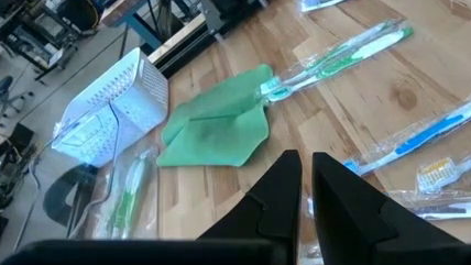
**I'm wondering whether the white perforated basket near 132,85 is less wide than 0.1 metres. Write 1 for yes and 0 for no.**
0

